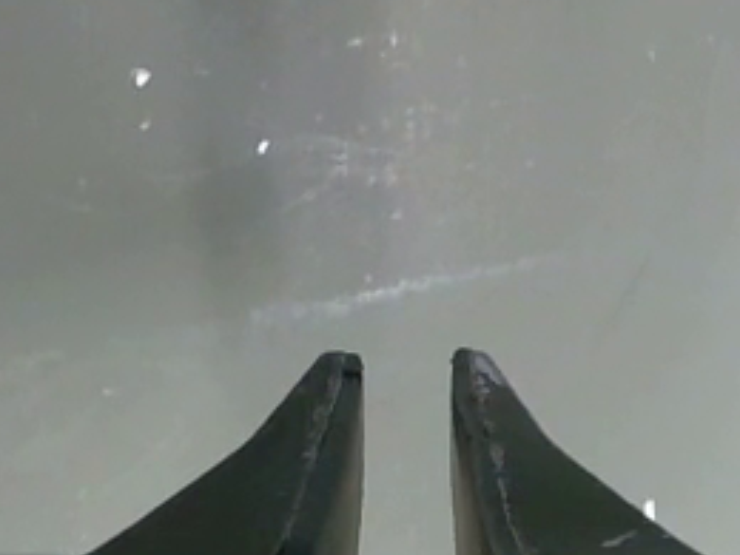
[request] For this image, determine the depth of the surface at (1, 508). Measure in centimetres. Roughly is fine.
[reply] 18 centimetres
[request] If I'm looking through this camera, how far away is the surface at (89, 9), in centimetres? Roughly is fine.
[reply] 15 centimetres
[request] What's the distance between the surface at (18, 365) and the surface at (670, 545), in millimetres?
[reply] 114 millimetres
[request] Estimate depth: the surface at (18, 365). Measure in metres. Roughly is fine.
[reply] 0.17 metres
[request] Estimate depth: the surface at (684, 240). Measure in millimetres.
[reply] 208 millimetres
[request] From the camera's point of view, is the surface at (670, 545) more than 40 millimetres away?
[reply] yes
